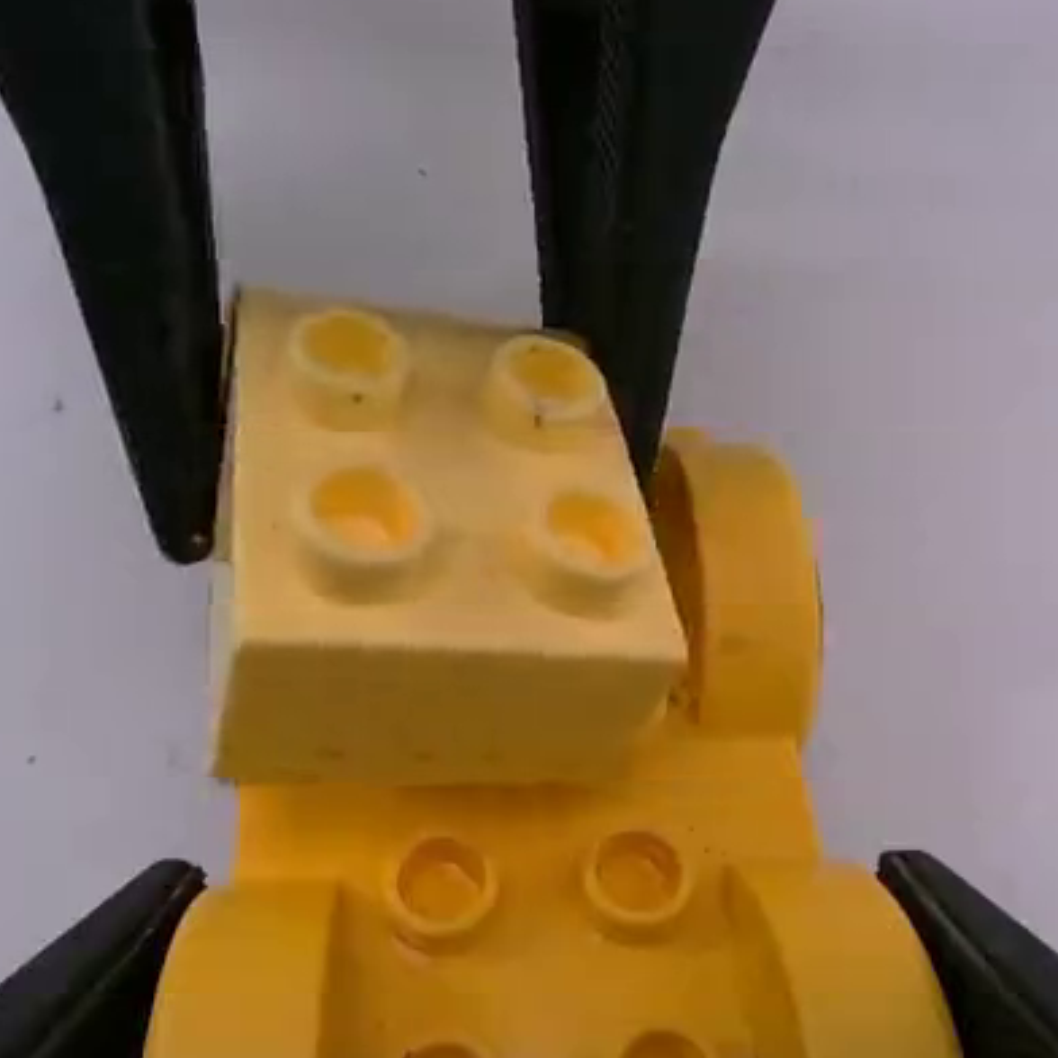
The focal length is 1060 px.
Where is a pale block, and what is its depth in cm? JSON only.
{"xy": [446, 546], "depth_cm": 7.7}
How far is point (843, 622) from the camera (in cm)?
13.2
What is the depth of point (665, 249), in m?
0.089
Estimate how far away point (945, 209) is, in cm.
19.2
